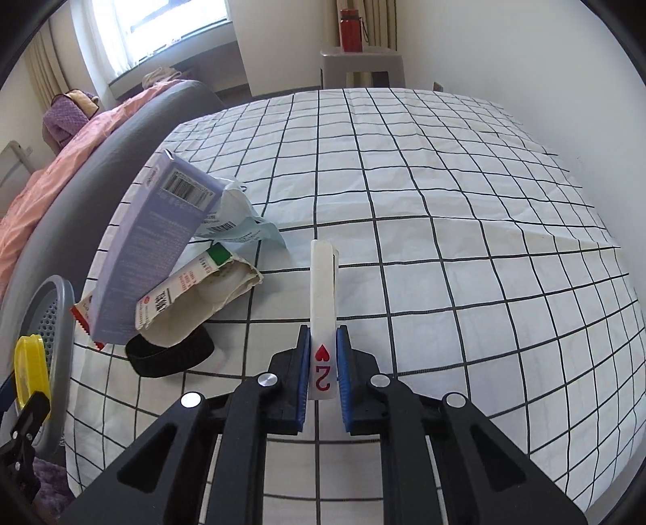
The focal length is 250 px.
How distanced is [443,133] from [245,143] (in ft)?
0.897

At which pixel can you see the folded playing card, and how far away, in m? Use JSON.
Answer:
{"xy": [322, 299], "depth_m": 0.126}

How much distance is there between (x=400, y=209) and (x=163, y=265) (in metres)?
0.183

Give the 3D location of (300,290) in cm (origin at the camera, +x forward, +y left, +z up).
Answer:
(17.0, 1.5, -1.4)

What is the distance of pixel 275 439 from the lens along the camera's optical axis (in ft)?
0.389

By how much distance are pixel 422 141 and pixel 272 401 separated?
30.9 cm

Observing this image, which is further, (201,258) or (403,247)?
(403,247)

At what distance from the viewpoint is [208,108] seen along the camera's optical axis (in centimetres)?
79.7

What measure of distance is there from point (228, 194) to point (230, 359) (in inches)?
4.11

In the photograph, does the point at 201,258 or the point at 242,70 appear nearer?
the point at 201,258

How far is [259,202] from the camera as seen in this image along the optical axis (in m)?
0.222

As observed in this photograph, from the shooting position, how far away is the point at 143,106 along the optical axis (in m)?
0.562

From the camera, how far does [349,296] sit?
0.164 m

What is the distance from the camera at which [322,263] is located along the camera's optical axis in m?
0.136

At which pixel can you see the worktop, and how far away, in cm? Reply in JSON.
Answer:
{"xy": [464, 226], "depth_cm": 18.0}

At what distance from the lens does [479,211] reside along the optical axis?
18.9 cm

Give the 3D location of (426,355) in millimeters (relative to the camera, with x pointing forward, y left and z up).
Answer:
(136, -63, -52)

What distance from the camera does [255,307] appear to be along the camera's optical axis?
167mm

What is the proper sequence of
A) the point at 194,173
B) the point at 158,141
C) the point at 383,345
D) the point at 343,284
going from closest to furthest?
the point at 194,173 → the point at 383,345 → the point at 343,284 → the point at 158,141
